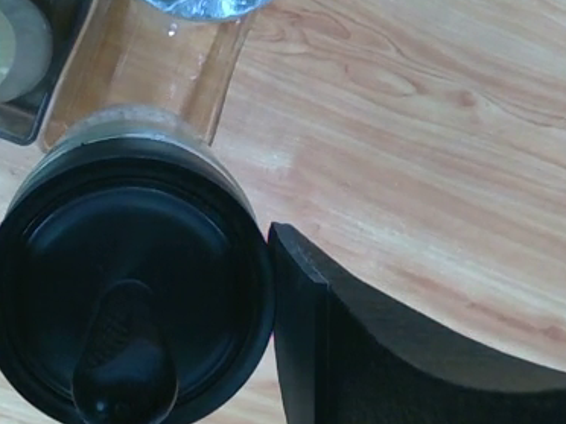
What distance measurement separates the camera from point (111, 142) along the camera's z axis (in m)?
0.136

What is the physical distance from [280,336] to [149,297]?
28 millimetres

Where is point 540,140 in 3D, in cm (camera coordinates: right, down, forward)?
(15.0, -4.4, 42.0)

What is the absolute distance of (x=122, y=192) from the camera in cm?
12.9

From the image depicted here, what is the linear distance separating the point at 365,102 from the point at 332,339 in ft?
1.020

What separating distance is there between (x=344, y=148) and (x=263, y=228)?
0.221ft

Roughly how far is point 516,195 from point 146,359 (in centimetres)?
36.3

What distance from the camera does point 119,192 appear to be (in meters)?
0.129

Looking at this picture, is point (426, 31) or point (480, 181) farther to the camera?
point (480, 181)

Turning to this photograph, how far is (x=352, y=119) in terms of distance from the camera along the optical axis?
15.51 inches

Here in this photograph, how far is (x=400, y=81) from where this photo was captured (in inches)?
15.52

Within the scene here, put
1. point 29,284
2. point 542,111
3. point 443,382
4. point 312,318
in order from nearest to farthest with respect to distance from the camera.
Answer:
point 443,382 → point 312,318 → point 29,284 → point 542,111

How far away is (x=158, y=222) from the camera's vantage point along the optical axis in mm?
131

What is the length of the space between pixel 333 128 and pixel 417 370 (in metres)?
0.330

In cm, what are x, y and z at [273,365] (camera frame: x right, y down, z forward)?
(-0.8, 9.5, 42.4)

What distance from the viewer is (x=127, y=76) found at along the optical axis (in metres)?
0.361

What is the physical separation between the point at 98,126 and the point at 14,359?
0.056 metres

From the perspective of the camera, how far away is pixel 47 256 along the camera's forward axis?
0.127 metres

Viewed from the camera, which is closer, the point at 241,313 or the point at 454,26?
the point at 241,313

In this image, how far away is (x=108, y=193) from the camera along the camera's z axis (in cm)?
12.8

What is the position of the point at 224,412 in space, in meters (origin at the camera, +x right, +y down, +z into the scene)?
(-0.039, 0.126, 0.426)

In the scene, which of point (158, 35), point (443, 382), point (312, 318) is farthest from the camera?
point (158, 35)

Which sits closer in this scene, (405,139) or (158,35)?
(158,35)
